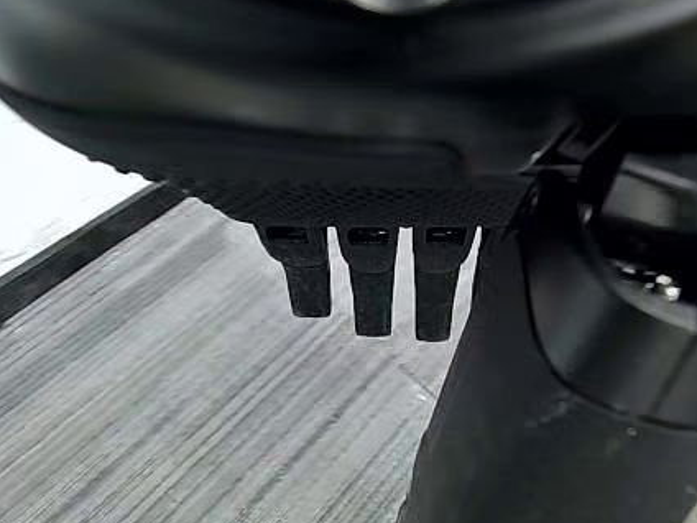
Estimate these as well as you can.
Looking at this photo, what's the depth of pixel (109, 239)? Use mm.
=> 577
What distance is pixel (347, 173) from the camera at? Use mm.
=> 60
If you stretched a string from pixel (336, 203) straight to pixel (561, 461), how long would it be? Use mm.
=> 50
